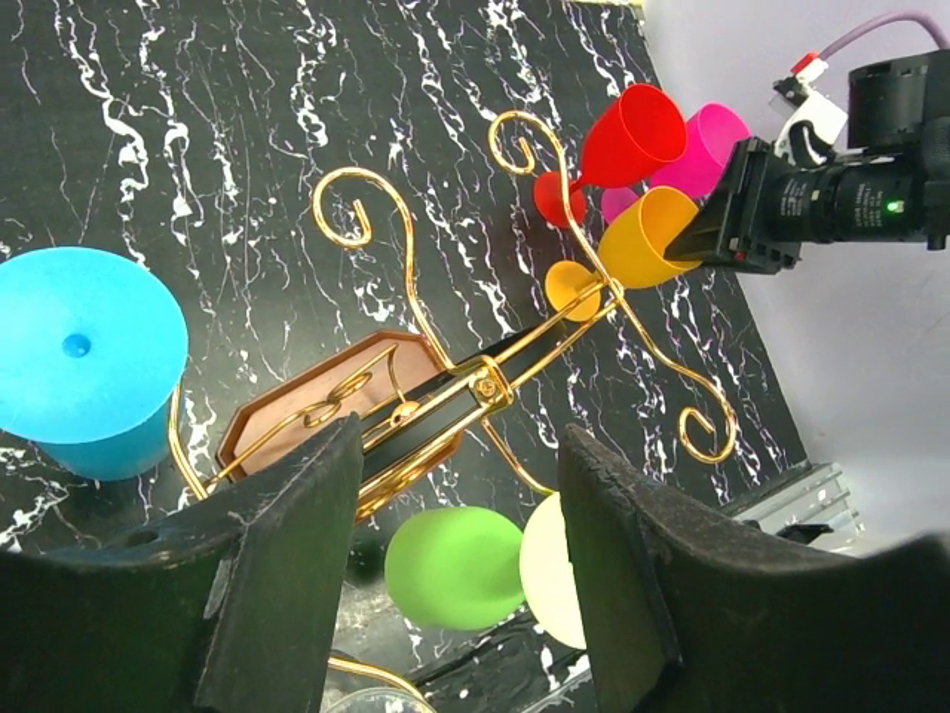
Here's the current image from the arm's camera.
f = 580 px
Would shifting the orange cup at column 634, row 241 to the right, in the camera's view, reduce its clearance from the blue cup at column 94, row 333?
no
Would it be a mistake to describe the blue cup at column 94, row 333 as being to the right of the orange cup at column 634, row 241 in this photo?
yes
